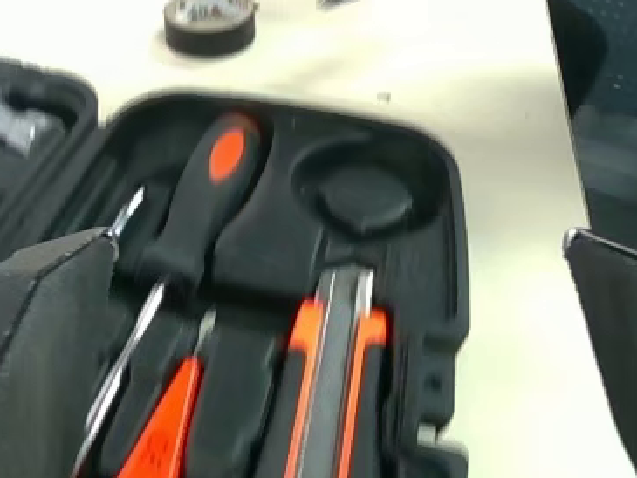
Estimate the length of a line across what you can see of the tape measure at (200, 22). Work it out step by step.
Physical span ≈ 4.7 cm
Opposite edges: (164, 22), (253, 22)
Apparent span = 253 − 164 = 89 px
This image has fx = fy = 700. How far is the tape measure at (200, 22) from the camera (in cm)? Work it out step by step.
Depth = focal length × physical span / apparent span = 700 × 4.7 / 89 = 37.0 cm
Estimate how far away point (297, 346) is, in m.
0.21
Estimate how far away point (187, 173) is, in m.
0.26
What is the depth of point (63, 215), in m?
0.24
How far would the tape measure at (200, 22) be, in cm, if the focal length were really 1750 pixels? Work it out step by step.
Depth = focal length × physical span / apparent span = 1750 × 4.7 / 89 = 92.4 cm
